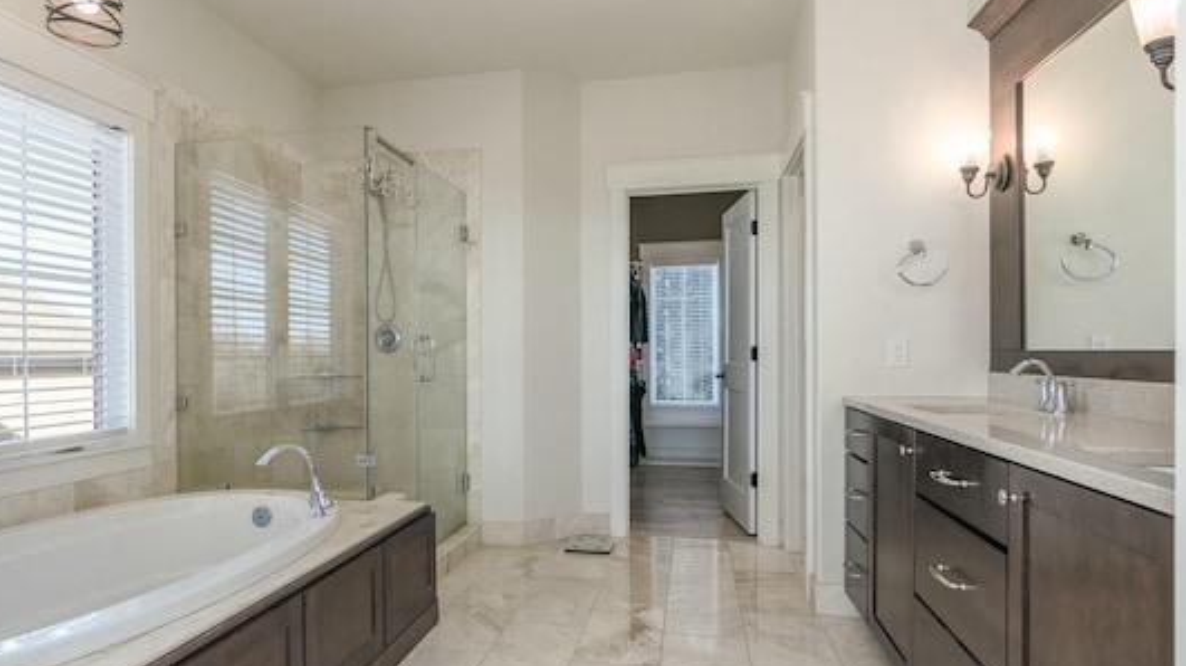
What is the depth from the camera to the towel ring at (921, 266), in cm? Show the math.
Edges: (907, 242), (944, 278)
True size across the line of sight ≈ 19.9 cm
Apparent size = √((944 − 907)² + (278 − 242)²) = 52 px
Focal length ≈ 700 px
Distance = focal length × true size ÷ apparent size = 700 × 19.9 ÷ 52 = 267.9 cm
